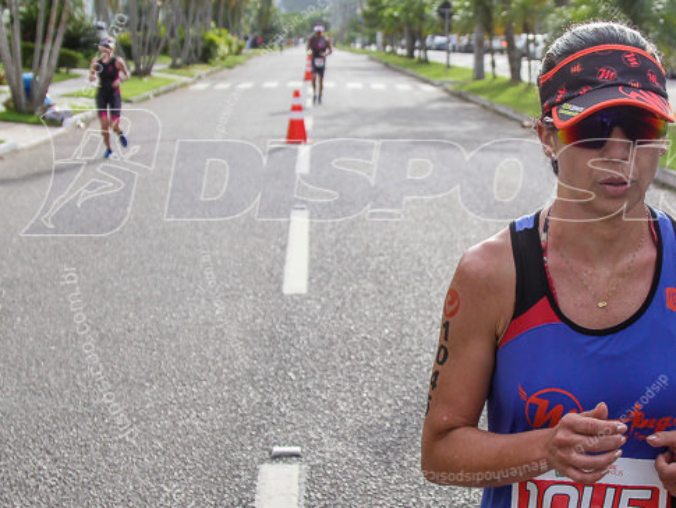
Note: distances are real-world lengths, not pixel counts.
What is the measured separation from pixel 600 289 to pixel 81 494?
3.03 meters

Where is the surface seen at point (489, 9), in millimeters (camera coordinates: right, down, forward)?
(4918, -7935, 35414)

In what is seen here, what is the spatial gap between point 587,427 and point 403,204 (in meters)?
9.76

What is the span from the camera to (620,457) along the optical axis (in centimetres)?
198

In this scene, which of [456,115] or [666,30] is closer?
[666,30]

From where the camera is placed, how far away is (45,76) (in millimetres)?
22427

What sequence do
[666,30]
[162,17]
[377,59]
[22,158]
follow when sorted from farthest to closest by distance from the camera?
[377,59] > [162,17] > [666,30] > [22,158]

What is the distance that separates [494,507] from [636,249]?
1.78ft

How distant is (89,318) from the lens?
7.20 metres

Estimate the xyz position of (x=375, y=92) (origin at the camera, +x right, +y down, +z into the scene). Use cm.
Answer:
(116, -490, 3366)

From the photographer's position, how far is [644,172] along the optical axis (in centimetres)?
191

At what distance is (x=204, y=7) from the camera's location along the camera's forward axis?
206ft

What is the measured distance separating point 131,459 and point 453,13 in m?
39.5

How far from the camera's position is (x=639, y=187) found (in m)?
1.91

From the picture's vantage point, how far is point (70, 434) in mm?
5148

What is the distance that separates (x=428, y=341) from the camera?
658 centimetres

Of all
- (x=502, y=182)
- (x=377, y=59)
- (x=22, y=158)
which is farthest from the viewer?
(x=377, y=59)

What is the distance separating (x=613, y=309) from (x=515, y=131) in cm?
1844

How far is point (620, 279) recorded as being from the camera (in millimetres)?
1981

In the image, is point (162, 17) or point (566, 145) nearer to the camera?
point (566, 145)

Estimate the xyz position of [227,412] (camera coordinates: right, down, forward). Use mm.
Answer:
(-516, 752, 5402)

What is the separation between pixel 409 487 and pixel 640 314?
105 inches

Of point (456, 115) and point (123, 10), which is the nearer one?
point (456, 115)
